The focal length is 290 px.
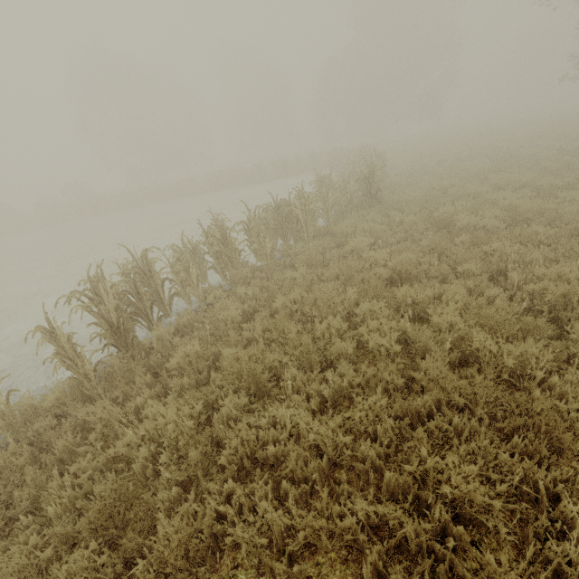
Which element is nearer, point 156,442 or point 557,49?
point 156,442

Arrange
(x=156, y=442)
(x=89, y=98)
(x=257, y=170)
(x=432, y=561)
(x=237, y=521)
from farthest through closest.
(x=89, y=98) > (x=257, y=170) > (x=156, y=442) > (x=237, y=521) > (x=432, y=561)

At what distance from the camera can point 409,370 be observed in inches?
158

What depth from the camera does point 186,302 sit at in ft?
25.0

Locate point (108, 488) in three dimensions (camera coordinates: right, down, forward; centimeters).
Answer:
(-191, 210, 305)

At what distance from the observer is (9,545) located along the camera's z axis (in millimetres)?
3045

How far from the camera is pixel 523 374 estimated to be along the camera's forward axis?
3.76 metres

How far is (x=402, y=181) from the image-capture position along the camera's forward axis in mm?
15172

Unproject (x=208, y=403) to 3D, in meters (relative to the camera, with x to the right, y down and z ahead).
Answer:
(-1.21, 1.71, 4.32)

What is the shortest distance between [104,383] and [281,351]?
3034 millimetres

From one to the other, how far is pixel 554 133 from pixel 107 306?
1033 inches

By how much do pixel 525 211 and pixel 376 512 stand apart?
902 cm

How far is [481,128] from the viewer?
32.1 metres

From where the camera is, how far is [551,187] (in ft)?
32.2

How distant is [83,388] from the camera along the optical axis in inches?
185

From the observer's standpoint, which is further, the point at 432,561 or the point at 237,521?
the point at 237,521

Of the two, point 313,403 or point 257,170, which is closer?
point 313,403

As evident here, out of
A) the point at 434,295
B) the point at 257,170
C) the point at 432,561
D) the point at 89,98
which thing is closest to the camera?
the point at 432,561

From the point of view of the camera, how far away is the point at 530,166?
12.8 m

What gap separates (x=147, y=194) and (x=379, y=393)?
1219 inches

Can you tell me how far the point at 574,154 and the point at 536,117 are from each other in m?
26.8
